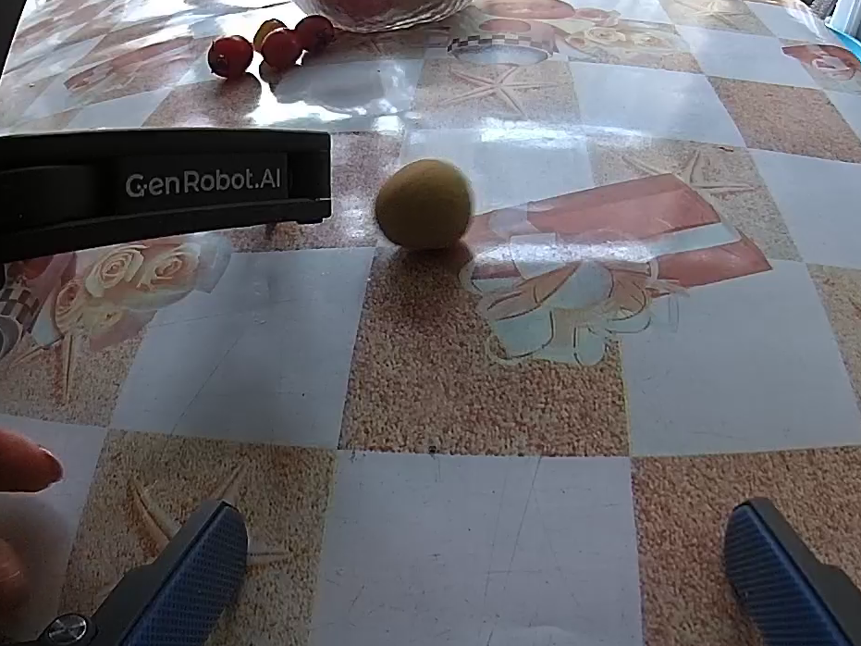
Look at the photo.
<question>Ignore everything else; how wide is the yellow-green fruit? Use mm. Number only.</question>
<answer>26</answer>
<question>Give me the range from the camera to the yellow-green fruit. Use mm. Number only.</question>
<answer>147</answer>
